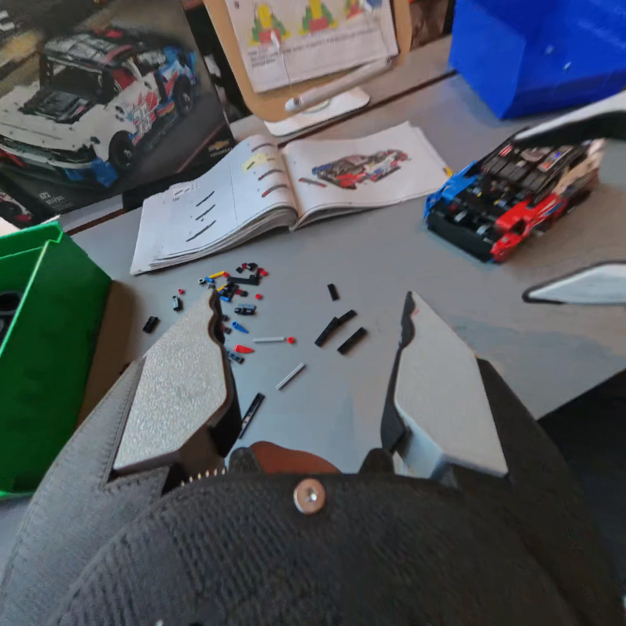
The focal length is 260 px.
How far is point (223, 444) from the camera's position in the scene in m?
0.072

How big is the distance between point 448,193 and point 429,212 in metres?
0.029

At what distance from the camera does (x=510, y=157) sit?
0.312 m

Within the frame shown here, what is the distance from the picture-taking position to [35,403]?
10.19 inches

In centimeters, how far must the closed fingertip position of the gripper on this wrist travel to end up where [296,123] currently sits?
56.0

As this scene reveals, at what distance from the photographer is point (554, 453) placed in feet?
0.199

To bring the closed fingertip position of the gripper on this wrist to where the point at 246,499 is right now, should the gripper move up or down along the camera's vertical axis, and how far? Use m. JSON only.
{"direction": "down", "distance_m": 0.050}

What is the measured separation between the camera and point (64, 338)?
0.305m

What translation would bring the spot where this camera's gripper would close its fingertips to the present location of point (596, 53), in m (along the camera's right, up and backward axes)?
(0.500, 0.442, -0.311)

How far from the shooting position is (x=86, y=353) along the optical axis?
0.334 metres

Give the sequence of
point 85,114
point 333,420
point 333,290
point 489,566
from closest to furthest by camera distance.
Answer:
point 489,566, point 333,420, point 333,290, point 85,114

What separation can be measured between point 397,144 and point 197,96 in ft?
1.169

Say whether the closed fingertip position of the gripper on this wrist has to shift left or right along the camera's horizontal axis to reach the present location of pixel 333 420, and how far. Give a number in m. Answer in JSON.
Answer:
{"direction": "right", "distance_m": 0.021}

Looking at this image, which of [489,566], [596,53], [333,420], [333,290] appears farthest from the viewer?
[596,53]

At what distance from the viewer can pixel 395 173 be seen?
0.432 meters

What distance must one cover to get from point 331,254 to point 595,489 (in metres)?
0.388

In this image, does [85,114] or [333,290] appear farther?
[85,114]

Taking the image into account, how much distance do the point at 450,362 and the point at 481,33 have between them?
678 mm

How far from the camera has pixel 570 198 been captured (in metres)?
0.329

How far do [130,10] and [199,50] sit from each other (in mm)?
89

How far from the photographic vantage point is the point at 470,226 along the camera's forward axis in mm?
340

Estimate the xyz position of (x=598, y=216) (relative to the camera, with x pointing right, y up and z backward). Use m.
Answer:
(0.363, 0.122, -0.334)

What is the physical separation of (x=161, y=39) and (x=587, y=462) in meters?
0.772

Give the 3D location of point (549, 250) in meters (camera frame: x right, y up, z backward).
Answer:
(0.290, 0.076, -0.322)

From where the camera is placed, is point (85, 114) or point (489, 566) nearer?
point (489, 566)

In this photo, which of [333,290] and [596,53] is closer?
[333,290]

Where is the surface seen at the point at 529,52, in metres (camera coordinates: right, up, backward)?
(0.452, 0.544, -0.549)
